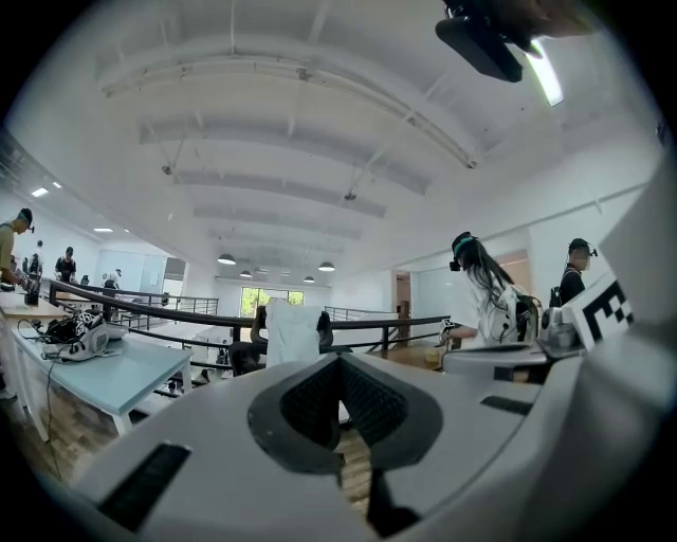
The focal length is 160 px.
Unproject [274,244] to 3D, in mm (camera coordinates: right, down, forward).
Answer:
(-2211, -998, 5395)

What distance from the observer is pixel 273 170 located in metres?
2.875

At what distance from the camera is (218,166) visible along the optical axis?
2.517m

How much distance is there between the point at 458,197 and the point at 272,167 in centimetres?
364.1

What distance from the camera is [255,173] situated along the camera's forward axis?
2.895 m

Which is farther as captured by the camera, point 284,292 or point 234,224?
point 284,292

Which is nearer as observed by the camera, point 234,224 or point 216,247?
point 234,224

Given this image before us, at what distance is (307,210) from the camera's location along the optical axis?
4.225 meters

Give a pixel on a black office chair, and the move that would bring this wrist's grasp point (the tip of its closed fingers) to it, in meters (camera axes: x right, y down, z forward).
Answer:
(244, 356), offset (-0.377, 0.284, 0.437)

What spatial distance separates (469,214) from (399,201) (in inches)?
69.78

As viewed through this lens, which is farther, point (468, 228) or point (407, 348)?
point (468, 228)

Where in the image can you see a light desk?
(99, 371)

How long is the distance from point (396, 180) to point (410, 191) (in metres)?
0.429

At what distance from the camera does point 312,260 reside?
6.928 m

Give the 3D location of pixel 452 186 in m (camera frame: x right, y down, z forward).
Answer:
(2.184, -1.624, 2.444)

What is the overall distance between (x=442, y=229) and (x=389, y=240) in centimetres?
145.0

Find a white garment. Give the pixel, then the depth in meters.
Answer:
(294,330), 0.473 meters

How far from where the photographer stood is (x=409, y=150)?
7.195ft

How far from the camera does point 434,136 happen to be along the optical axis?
5.388 feet

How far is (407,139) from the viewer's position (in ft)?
6.489
